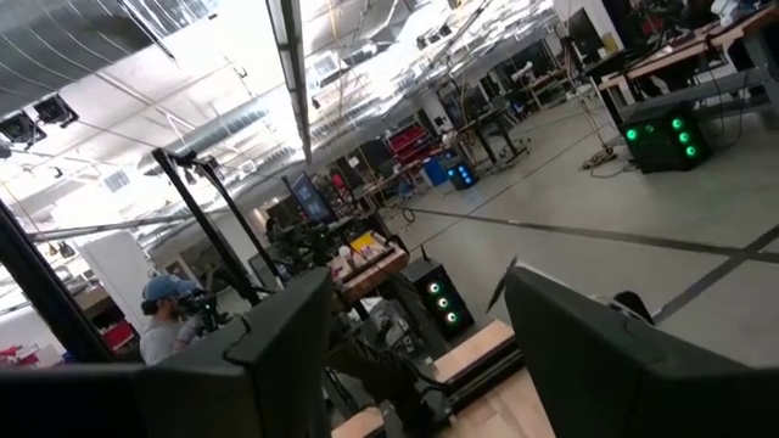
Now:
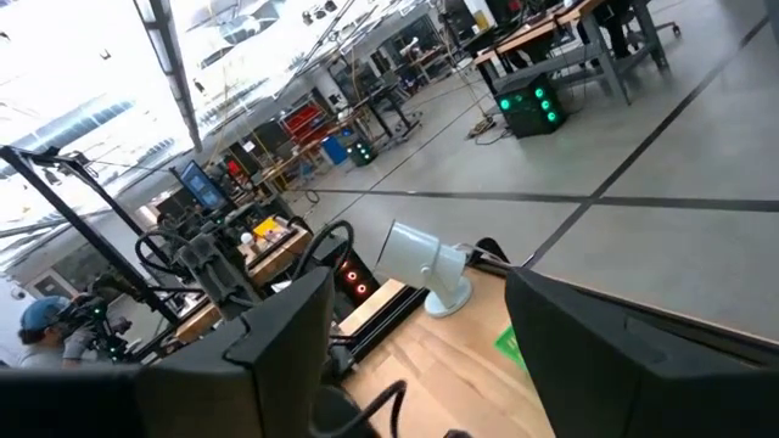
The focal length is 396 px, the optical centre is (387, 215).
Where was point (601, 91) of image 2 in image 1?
[760, 125]
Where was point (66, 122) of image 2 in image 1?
[205, 130]
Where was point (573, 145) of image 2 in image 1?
[719, 186]
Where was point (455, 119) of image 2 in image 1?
[568, 148]
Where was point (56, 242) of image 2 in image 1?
[185, 233]
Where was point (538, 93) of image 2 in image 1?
[676, 123]
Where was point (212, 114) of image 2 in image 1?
[324, 130]
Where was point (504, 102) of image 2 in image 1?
[631, 133]
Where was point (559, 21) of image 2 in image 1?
[712, 42]
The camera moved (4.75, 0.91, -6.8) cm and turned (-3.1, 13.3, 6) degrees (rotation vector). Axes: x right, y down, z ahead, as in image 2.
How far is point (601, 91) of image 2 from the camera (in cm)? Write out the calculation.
In image 1: (760, 125)
Lens distortion: small
Without the rotation = (760, 125) rotated by (3.1, -13.3, -6) degrees = (609, 90)
Shift in x = 609 − 601 = 8 px, too small to triangulate
Depth ≈ 345.6 cm
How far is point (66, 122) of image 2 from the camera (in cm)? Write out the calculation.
In image 1: (205, 130)
Lens distortion: small
Without the rotation = (205, 130) rotated by (3.1, -13.3, -6) degrees = (63, 120)
Shift in x = 63 − 66 = -3 px, too small to triangulate
Depth ≈ 400.4 cm
